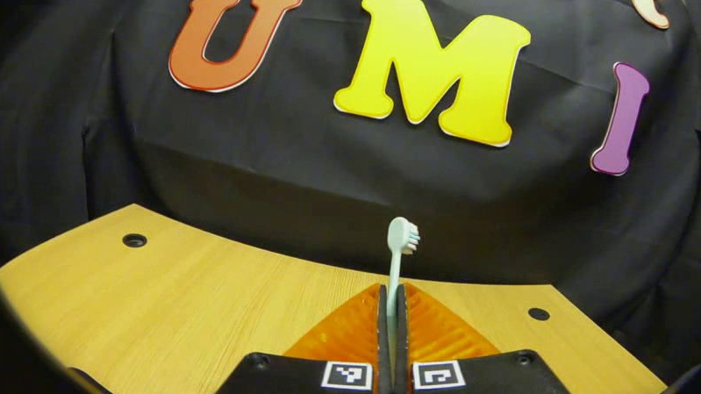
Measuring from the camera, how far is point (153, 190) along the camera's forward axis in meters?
0.535

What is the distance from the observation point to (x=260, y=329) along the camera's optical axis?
1.062ft

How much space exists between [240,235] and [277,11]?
0.521 meters

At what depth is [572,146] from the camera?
435 mm

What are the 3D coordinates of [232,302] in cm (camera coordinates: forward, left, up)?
(36.2, 17.7, -17.7)

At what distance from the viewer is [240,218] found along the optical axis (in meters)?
0.538

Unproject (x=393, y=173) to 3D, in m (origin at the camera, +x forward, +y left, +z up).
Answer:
(0.490, -0.076, 0.047)

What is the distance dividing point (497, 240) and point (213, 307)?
53.6 centimetres

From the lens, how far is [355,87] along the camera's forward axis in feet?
1.504

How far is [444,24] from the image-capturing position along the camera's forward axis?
40.2 cm

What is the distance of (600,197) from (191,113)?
0.920 m

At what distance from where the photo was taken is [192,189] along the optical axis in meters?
0.527

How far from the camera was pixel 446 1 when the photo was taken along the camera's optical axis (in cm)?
38.6

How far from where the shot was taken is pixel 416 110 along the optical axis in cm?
45.7

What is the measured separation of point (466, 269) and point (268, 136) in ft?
1.660

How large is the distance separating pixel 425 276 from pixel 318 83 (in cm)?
48.2

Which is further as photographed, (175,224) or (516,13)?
(175,224)

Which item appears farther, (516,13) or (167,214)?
(167,214)

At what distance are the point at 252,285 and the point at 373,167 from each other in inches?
12.20

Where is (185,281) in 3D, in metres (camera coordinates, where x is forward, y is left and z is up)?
(0.368, 0.263, -0.153)
